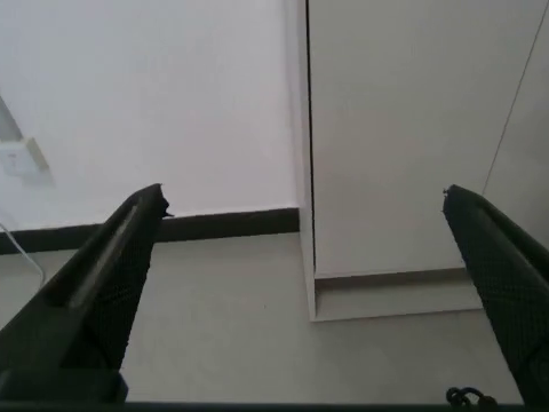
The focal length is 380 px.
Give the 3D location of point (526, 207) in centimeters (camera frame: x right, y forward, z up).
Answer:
(39.8, 58.5, -0.3)

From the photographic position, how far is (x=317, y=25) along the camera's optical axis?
1.359 feet

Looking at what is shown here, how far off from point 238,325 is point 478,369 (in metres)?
0.469

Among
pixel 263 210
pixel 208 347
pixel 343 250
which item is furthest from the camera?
pixel 263 210

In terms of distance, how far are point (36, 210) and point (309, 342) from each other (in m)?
0.726

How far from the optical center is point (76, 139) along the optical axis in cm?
80.6

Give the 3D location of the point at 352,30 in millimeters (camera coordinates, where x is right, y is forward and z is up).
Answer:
(87, 420, 197)

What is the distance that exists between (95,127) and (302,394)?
67.7 cm

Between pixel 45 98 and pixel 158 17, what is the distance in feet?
0.961

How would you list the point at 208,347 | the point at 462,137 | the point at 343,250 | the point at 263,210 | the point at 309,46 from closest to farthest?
1. the point at 309,46
2. the point at 462,137
3. the point at 343,250
4. the point at 208,347
5. the point at 263,210

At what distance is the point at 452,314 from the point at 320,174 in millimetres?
472

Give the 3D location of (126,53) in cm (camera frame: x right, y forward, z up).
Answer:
(-28.3, 70.9, 29.0)

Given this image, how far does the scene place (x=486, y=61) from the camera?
17.57 inches

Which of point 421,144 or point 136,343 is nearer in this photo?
point 421,144

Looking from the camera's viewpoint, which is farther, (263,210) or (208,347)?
(263,210)

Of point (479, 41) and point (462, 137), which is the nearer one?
point (479, 41)

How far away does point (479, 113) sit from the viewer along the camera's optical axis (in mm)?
487

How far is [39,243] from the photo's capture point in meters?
0.956

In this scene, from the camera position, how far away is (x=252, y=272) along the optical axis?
0.880m

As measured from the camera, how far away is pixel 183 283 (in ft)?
2.860

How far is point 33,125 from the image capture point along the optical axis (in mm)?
783

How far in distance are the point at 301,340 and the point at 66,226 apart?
2.124 feet

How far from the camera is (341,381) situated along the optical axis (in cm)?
67.8
